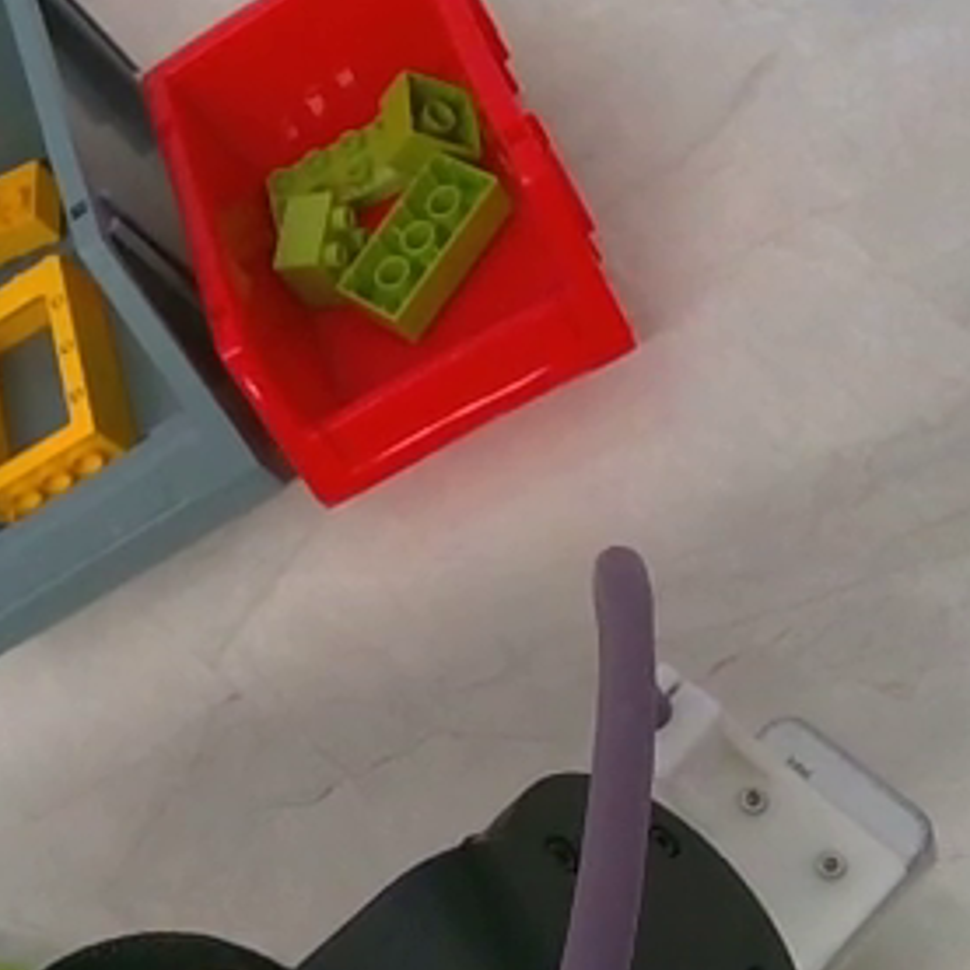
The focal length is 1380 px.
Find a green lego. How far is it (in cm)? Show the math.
Location: (453, 208)
Endpoints: (375, 316), (481, 169)
Size in pixels = √((481 - 375)² + (316 - 169)²) = 181 px
Actual size ≈ 6.5 cm
Distance = focal length × actual size / size in pixels = 1380 × 6.5 / 181 = 49.6 cm
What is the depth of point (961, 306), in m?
0.423
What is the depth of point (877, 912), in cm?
27.4
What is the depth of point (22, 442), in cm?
58.9
